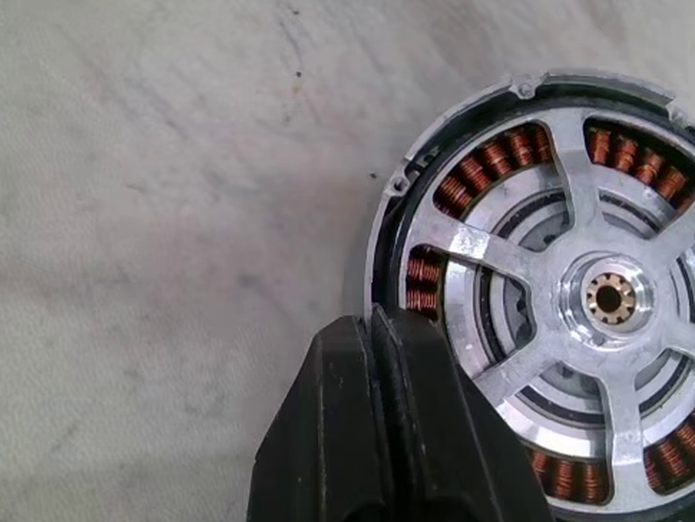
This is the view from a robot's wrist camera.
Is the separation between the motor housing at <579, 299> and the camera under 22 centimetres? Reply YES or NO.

YES

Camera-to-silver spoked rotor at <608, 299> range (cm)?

11.3

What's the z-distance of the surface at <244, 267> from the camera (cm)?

11.8

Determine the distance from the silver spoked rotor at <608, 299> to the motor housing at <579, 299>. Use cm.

0.6

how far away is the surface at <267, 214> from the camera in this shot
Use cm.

12.4

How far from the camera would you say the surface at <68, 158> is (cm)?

10.8

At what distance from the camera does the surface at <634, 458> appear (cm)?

10.9

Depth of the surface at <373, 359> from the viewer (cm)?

8.5

